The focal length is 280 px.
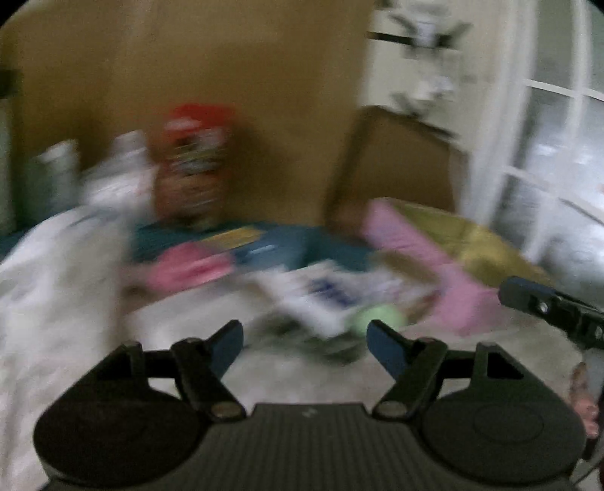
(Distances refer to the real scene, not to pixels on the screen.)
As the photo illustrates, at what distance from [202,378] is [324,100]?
19.27 inches

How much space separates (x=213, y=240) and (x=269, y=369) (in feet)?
0.680

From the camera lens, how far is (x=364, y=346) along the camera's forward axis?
0.814 feet

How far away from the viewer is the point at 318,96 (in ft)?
1.425

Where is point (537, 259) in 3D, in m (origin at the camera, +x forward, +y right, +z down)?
(0.492, 0.527, 0.003)

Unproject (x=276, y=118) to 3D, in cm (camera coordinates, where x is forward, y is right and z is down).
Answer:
(43.5, -5.5, -23.9)

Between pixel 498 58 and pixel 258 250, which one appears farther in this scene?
pixel 498 58

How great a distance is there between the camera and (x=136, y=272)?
10.40 inches

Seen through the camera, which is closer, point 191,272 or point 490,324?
point 191,272

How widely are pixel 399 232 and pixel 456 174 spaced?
33.9cm

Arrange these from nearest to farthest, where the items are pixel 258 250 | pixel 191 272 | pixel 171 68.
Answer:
1. pixel 191 272
2. pixel 258 250
3. pixel 171 68

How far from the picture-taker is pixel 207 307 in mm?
205

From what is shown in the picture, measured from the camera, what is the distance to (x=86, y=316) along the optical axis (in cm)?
14.6

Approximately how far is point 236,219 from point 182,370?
0.440m

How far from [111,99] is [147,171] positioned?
0.161 m

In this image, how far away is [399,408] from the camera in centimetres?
5.7

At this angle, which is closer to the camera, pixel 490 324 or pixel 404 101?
pixel 490 324

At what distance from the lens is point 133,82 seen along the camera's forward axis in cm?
31.7

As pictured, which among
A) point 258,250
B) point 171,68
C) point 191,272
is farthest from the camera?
point 171,68

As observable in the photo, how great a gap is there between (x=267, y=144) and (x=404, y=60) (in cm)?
33.8

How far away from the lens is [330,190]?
539mm

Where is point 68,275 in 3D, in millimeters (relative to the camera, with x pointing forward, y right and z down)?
(160, -188, 13)

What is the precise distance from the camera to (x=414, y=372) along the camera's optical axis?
75 mm
